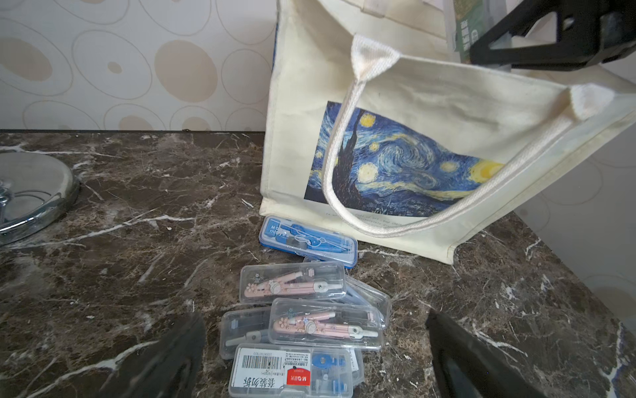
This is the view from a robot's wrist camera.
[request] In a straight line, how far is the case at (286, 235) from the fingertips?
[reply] Approximately 0.256 m
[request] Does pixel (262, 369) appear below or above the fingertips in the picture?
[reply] Below
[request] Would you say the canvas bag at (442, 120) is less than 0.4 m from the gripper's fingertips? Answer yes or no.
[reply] Yes
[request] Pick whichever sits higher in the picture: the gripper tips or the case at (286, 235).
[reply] The case at (286, 235)
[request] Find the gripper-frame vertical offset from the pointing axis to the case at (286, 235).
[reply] 0.117 m down
